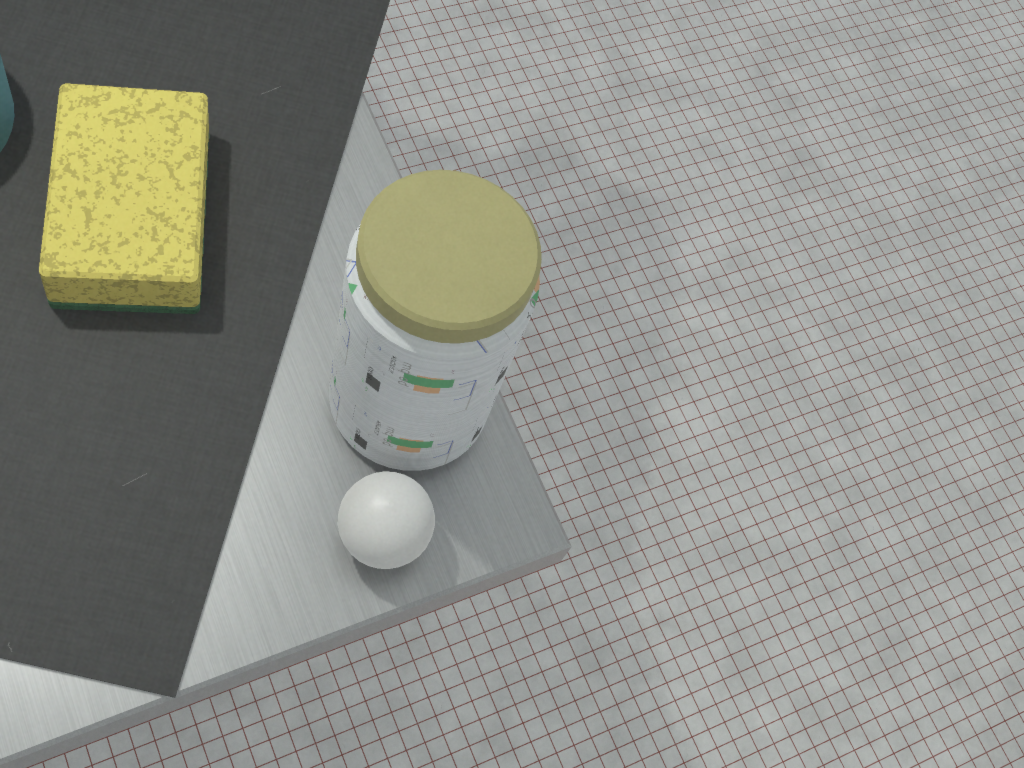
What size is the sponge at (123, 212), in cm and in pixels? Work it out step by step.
Actual size ≈ 11.0 cm
Edge pixels: (118, 310), (130, 88)
Apparent size = sqrt((130 - 118)^2 + (310 - 88)^2) = 222 px
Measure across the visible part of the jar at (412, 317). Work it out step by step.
Actual size ≈ 7.4 cm
Edge pixels: (340, 307), (523, 333)
Apparent size = sqrt((523 - 340)^2 + (333 - 307)^2) = 185 px
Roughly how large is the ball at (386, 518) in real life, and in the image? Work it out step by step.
Actual size ≈ 4.1 cm
Edge pixels: (386, 472), (386, 568)
Apparent size = 568 - 472 = 96 px
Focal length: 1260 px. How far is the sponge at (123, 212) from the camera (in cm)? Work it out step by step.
Depth = focal length * actual size / apparent size = 1260 * 11.0 / 222 = 62.4 cm
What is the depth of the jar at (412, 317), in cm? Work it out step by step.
Depth = focal length * actual size / apparent size = 1260 * 7.4 / 185 = 50.4 cm
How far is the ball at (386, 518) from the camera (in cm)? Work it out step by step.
Depth = focal length * actual size / apparent size = 1260 * 4.1 / 96 = 53.8 cm
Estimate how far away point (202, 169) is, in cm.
59.8
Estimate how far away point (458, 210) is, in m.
0.483
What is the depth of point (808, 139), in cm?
179.5
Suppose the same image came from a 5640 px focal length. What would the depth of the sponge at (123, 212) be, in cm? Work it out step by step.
Depth = focal length * actual size / apparent size = 5640 * 11.0 / 222 = 279.5 cm
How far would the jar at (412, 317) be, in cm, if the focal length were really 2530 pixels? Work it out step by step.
Depth = focal length * actual size / apparent size = 2530 * 7.4 / 185 = 101.2 cm
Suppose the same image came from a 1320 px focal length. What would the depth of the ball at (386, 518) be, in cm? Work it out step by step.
Depth = focal length * actual size / apparent size = 1320 * 4.1 / 96 = 56.4 cm
